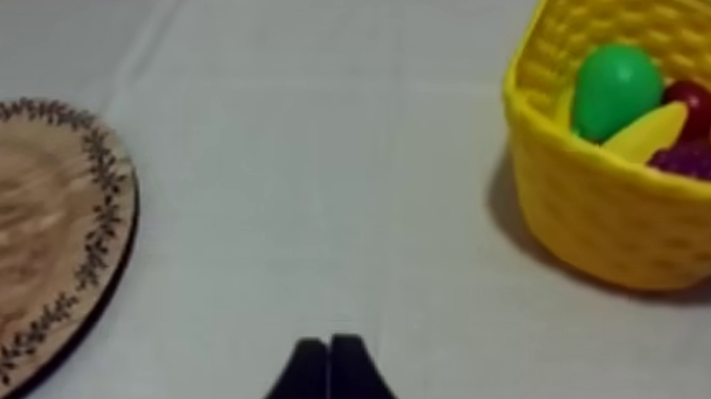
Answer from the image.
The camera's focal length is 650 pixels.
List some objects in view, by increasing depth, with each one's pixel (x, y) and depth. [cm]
- yellow toy banana: [659, 129], 38.2 cm
- green toy fruit: [616, 84], 40.1 cm

